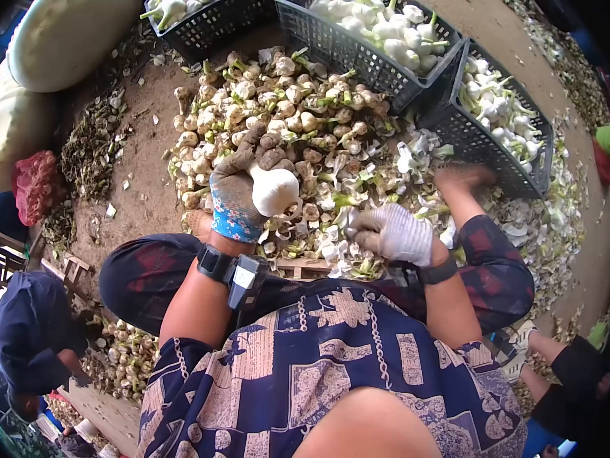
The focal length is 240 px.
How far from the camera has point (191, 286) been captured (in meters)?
0.266

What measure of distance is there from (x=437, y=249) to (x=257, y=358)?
0.260m

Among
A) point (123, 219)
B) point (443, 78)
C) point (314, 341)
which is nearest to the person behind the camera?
point (314, 341)

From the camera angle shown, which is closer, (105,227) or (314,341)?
(314,341)

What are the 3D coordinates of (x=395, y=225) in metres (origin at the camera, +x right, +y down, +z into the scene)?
(0.117, -0.005, 0.288)

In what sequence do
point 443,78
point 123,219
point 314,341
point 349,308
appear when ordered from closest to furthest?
point 314,341, point 349,308, point 443,78, point 123,219

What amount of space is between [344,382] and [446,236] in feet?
1.867

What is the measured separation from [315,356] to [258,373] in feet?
0.196

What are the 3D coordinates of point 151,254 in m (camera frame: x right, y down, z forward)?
(-0.222, 0.037, 0.287)

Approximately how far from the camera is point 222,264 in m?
0.271

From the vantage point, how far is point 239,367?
20.0 centimetres

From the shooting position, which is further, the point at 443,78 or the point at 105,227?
the point at 105,227

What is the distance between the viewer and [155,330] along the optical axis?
27.6cm

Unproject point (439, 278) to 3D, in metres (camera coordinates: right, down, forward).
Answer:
(0.185, 0.066, 0.279)

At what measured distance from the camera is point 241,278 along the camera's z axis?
10.25 inches

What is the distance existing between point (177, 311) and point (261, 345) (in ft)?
0.419

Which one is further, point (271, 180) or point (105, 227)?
point (105, 227)

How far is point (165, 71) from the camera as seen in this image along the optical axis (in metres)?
0.585

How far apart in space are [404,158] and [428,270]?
1.340 feet

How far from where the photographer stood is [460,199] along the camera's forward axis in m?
0.535

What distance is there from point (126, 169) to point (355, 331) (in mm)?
876

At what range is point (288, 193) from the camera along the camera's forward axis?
24.9cm

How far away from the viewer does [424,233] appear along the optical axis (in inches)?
11.18
